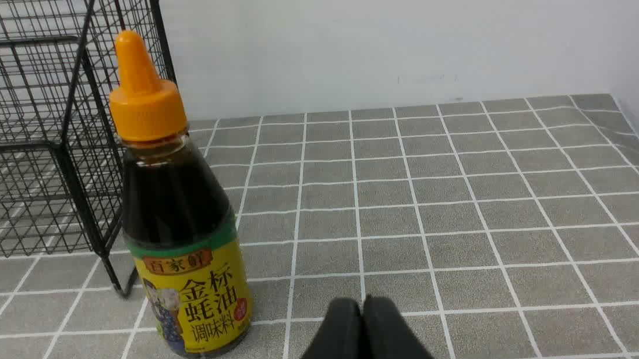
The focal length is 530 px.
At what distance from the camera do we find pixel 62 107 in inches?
23.92

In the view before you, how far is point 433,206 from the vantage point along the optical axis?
1.403 ft

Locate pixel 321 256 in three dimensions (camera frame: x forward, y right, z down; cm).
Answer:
(38.6, 0.2, 5.7)

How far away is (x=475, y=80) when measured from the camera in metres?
0.586

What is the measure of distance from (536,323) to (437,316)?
59 mm

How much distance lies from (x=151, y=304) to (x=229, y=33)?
1.132 feet

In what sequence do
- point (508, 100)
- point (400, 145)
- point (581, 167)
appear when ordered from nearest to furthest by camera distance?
point (581, 167)
point (400, 145)
point (508, 100)

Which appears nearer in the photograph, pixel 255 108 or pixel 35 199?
pixel 35 199

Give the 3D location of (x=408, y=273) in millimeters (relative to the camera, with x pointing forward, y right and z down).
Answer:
(362, 62, 66)

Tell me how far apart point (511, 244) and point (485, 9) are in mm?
279

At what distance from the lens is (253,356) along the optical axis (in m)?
0.313

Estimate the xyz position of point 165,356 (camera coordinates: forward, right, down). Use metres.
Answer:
(0.320, -0.092, 0.107)

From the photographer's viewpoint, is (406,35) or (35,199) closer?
(35,199)

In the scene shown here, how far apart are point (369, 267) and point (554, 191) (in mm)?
178

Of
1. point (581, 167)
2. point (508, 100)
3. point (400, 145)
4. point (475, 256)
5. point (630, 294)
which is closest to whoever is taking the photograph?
point (630, 294)

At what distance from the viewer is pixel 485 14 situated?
548mm

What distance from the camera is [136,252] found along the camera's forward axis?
273 millimetres

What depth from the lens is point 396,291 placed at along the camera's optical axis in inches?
13.71

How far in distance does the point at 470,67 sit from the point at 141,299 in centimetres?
41.2

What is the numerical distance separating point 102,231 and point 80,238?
24mm

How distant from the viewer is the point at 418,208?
1.404 ft

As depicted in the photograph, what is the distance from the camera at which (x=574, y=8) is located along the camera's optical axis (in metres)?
0.543

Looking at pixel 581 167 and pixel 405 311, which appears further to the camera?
pixel 581 167
